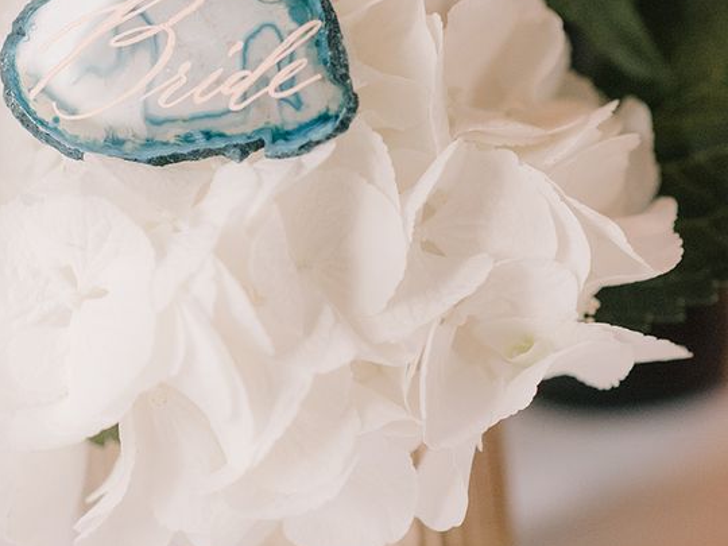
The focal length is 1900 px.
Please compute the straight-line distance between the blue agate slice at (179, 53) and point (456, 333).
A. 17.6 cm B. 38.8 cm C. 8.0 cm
C

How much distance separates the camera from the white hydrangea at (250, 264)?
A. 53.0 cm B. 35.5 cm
B

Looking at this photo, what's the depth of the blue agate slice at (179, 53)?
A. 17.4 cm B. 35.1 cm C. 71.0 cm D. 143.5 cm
B

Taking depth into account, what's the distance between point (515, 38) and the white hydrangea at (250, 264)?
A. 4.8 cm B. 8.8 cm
B

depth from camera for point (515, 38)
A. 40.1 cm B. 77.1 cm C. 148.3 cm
A

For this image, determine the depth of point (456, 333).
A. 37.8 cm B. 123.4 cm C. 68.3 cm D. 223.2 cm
A

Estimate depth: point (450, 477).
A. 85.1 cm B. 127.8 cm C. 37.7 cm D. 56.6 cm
C

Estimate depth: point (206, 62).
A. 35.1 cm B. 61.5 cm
A

